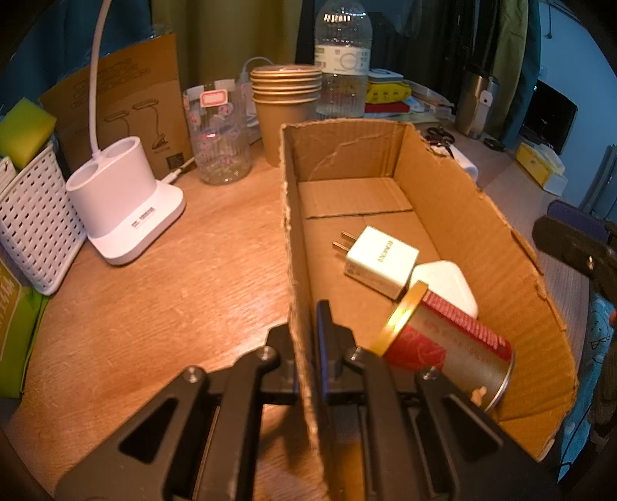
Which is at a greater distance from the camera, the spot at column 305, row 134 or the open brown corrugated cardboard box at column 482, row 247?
The spot at column 305, row 134
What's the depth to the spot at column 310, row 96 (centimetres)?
19.8 centimetres
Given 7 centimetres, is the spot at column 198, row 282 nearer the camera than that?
No
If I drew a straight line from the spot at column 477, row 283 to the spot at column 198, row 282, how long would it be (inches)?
7.8 inches
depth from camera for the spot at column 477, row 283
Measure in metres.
0.131 metres
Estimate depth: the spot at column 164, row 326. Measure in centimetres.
13.4 centimetres
